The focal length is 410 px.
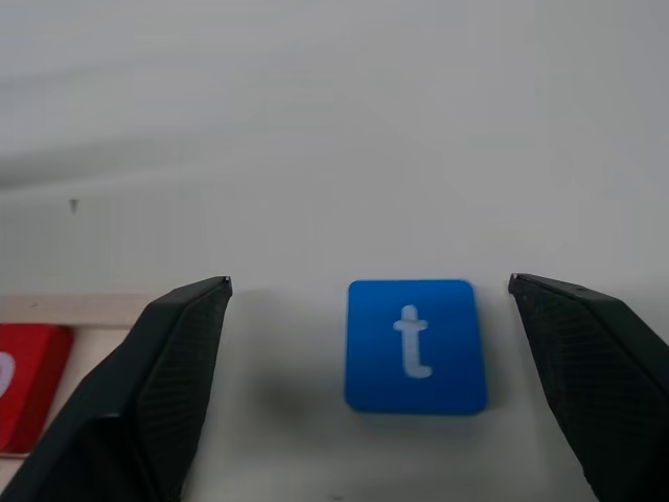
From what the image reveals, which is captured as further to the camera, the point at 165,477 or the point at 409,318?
the point at 409,318

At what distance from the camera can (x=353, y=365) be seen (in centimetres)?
9.4

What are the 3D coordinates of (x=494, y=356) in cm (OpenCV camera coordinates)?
(4.1, 2.6, 10.1)

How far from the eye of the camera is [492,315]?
0.10m

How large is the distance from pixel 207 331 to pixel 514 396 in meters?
0.07

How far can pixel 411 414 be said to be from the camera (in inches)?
3.63

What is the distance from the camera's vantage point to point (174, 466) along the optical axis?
68mm

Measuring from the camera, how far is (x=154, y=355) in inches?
2.49

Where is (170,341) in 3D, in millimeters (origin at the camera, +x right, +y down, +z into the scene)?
(-26, 15, 67)

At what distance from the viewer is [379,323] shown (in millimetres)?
97

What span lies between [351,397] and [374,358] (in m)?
0.01

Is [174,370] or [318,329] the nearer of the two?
[174,370]

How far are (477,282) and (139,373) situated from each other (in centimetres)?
8.3

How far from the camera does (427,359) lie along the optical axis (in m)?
0.09

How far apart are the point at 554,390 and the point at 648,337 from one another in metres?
0.02

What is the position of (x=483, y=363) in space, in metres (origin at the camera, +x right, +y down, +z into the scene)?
(0.038, 0.027, 0.100)

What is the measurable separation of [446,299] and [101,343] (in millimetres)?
89

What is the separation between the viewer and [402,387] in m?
0.09

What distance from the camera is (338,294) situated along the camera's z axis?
4.33 inches

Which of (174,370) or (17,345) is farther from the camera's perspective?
(17,345)
